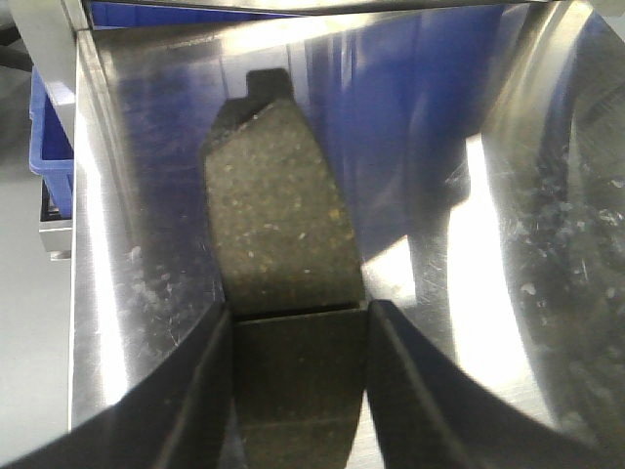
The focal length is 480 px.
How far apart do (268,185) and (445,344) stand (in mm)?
273

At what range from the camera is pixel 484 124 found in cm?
47.1

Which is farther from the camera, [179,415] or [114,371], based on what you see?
[114,371]

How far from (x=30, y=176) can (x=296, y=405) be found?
4.793 ft

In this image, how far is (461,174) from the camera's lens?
0.431 meters

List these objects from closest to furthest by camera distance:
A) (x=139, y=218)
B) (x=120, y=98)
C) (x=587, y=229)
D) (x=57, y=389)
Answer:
(x=139, y=218) < (x=587, y=229) < (x=120, y=98) < (x=57, y=389)

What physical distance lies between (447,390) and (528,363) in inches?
11.93

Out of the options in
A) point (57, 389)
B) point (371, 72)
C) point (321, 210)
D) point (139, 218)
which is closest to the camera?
point (321, 210)

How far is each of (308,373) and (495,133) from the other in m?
0.410

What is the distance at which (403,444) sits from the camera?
0.273 feet

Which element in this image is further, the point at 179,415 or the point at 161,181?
the point at 161,181

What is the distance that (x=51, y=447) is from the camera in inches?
2.63

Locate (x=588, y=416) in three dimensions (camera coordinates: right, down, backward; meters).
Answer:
(0.191, 0.135, -0.320)

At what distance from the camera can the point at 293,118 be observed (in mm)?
112

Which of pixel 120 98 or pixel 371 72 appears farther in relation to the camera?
pixel 371 72

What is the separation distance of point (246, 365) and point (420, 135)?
14.96 inches

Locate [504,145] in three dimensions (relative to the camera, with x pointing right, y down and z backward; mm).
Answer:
(193, -64, -456)

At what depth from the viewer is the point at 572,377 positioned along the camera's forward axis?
1.094 ft

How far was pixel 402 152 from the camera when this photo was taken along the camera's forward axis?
0.441m

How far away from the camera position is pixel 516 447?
6.0 centimetres

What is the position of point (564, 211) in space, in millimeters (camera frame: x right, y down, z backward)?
(227, -1, -416)

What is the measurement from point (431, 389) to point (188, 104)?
0.418 m

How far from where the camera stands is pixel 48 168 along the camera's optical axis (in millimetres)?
764
